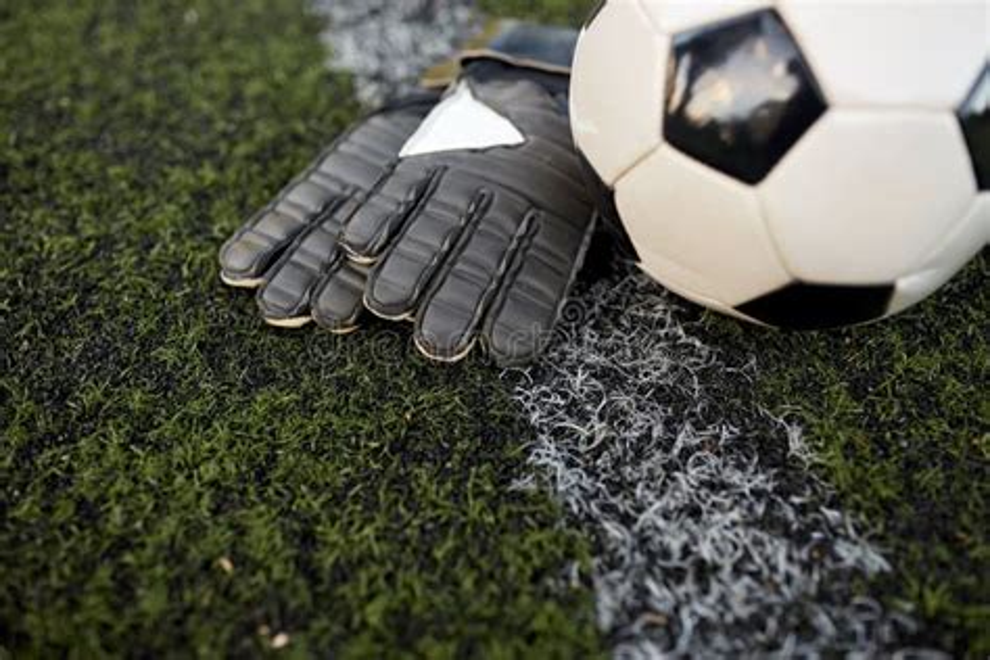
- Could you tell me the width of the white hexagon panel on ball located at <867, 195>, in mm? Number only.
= 84
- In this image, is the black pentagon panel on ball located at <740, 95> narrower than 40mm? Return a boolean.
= false
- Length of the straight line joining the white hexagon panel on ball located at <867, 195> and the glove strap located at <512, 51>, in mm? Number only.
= 253
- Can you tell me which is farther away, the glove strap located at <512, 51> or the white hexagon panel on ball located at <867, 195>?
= glove strap
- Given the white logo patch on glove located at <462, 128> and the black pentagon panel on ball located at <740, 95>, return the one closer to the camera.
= black pentagon panel on ball
